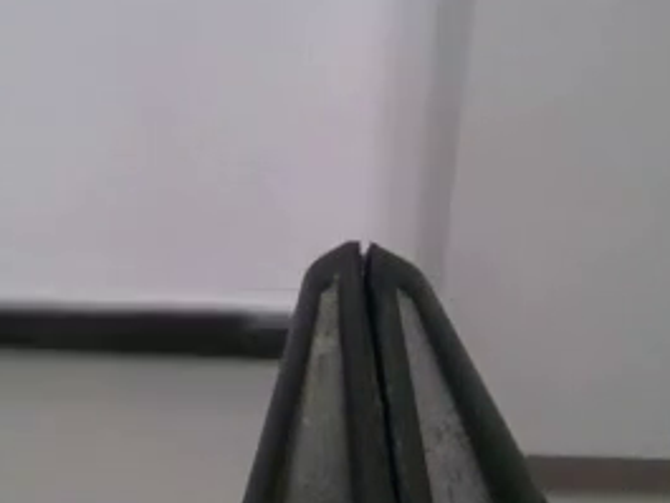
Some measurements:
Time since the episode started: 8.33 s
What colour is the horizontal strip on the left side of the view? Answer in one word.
Black
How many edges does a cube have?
Twelve edges
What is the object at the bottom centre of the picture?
It is your gripper, with its two fingers closed together.
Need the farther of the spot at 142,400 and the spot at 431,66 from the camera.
The spot at 142,400
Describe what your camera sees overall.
Two tapered fingers meet at their tips in the lower middle of the view. Behind them are plain, pale, blurry surfaces, with a dark horizontal band on the left and a brownish-grey strip at the lower right. No small loose objects are in view.
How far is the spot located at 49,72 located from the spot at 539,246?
15.5 inches
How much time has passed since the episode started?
8.33 seconds
